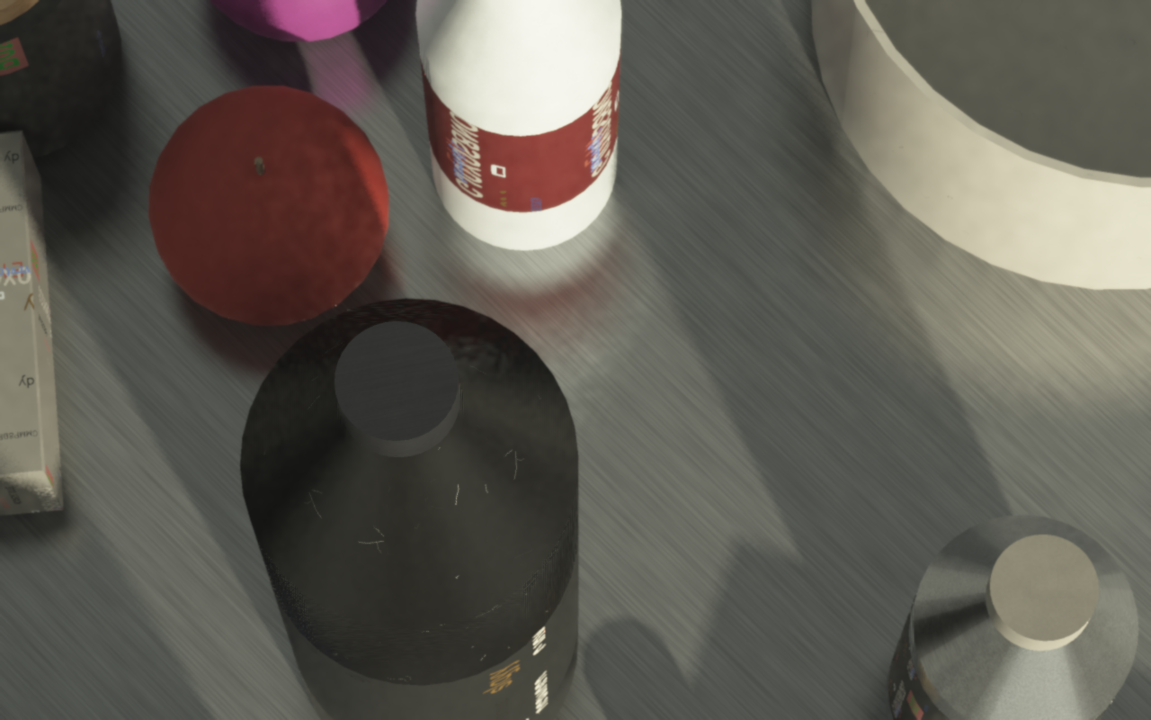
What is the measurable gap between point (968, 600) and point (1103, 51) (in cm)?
25.6

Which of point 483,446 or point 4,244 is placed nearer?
point 483,446

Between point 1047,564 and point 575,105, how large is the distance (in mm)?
198

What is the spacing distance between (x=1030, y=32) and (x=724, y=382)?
154 millimetres

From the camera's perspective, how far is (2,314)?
127.5 centimetres

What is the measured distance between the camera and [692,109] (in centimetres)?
134.5

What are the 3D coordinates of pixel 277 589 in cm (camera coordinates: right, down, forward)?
(-8.0, 6.2, 111.5)

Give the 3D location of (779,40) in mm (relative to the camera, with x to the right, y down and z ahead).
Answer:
(67, -104, 1351)

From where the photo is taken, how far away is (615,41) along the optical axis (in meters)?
1.204

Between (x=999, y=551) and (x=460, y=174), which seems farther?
(x=460, y=174)

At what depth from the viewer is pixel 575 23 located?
46.43 inches

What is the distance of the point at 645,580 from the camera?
4.274 ft

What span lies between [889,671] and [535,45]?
238mm

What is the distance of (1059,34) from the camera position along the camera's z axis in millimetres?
1347

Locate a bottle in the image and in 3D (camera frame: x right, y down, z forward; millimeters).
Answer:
[419, 515], at (-39, 39, 1031)

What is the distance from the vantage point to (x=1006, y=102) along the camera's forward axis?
134.1cm

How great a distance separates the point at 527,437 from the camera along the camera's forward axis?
3.444 feet

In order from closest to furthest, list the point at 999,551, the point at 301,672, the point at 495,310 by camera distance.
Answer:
the point at 999,551 → the point at 301,672 → the point at 495,310
